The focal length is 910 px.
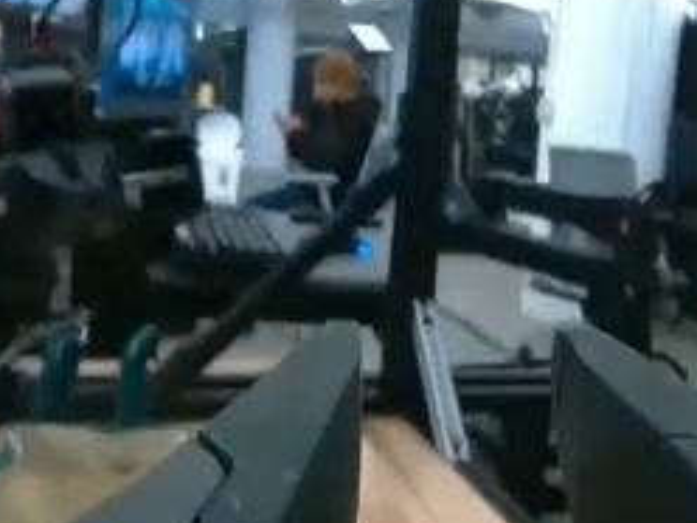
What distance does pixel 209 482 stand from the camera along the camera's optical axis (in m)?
0.069

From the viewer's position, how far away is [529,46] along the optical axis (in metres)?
3.843

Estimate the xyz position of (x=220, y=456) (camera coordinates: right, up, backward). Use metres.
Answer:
(-0.010, -0.015, -0.073)

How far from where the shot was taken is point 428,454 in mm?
555

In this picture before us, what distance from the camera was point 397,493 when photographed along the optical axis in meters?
0.511

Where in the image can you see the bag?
(51,485)

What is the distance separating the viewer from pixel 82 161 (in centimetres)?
53.9

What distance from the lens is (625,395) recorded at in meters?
0.084

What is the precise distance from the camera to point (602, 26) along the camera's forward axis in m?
3.446

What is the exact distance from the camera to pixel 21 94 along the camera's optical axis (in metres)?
0.544

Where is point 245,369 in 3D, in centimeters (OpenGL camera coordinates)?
(-7.5, -7.8, -67.6)
